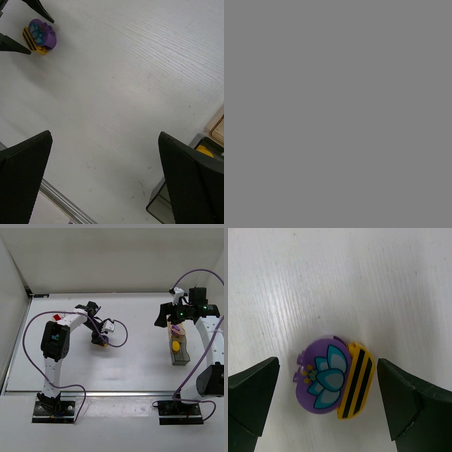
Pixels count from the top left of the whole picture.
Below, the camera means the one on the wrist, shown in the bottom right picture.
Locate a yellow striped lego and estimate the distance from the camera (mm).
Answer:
(356,381), 150 mm

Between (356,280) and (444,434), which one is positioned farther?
(356,280)

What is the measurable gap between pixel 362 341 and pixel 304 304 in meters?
0.06

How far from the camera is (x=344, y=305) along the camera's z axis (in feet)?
0.56

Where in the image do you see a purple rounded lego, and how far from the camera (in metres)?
[321,381], 0.145 metres

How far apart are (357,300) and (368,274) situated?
25 millimetres

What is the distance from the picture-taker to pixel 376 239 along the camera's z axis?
16.4 centimetres

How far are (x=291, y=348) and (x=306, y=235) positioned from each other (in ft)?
0.34

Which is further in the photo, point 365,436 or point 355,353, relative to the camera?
point 365,436

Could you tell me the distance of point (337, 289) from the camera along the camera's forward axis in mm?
168

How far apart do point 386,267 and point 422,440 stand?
0.14m

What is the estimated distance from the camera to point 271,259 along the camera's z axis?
163 mm

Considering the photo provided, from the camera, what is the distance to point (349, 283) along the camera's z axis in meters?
0.17

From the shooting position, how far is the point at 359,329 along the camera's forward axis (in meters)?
0.17

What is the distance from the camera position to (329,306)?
0.17 meters

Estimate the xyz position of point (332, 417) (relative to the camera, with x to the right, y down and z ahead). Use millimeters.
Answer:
(-8, 77, 182)

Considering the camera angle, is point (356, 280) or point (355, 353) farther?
point (356, 280)

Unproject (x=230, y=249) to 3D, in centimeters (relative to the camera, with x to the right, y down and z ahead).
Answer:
(-9.9, -8.2, 16.1)

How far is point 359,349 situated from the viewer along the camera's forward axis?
0.485ft
